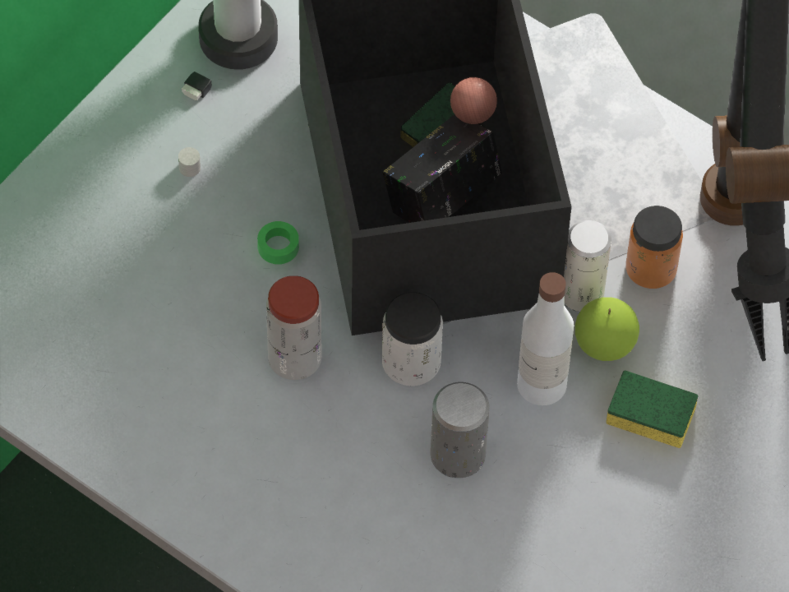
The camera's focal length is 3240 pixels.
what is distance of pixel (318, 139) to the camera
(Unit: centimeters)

Approximately 399 centimeters

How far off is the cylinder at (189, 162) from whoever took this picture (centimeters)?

Approximately 404 centimeters

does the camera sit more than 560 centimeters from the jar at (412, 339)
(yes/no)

No

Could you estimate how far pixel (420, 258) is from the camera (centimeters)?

Approximately 382 centimeters

